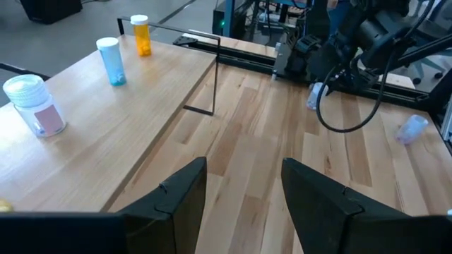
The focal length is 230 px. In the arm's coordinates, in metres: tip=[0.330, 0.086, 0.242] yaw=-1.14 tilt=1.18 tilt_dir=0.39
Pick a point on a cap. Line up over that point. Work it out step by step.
Cap: pixel (25, 90)
Spot straight below the gripper: below the image
Gap right in the image ≈ -0.201 m
Gap up in the image ≈ 0.119 m
Image right, in the arm's axes = (cos(yaw), sin(yaw)) = (cos(-1.14), sin(-1.14)) = (0.418, -0.909)
Image up, in the arm's axes = (-sin(yaw), cos(yaw)) = (0.909, 0.418)
Move = gap right × image right + gap up × image up = -0.201 × (0.418, -0.909) + 0.119 × (0.909, 0.418) = (0.024, 0.232) m
Goal = tip + move = (0.330, 0.086) + (0.024, 0.232) = (0.354, 0.318) m
Length of the move = √(0.024² + 0.232²) = 0.233 m
Lined up before the move (within 0.02 m)? 0.233 ≥ 0.02, so no
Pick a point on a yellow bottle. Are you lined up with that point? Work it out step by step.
Yellow bottle: pixel (138, 20)
Spot straight below the gripper: below the image
Gap right in the image ≈ -0.145 m
Gap up in the image ≈ 0.309 m
Image right, in the arm's axes = (cos(yaw), sin(yaw)) = (cos(-1.14), sin(-1.14)) = (0.418, -0.909)
Image up, in the arm's axes = (-sin(yaw), cos(yaw)) = (0.909, 0.418)
Move = gap right × image right + gap up × image up = -0.145 × (0.418, -0.909) + 0.309 × (0.909, 0.418) = (0.220, 0.261) m
Goal = tip + move = (0.330, 0.086) + (0.220, 0.261) = (0.550, 0.347) m
Length of the move = √(0.220² + 0.261²) = 0.341 m
Lined up (within 0.02 m)? 0.341 ≥ 0.02, so no
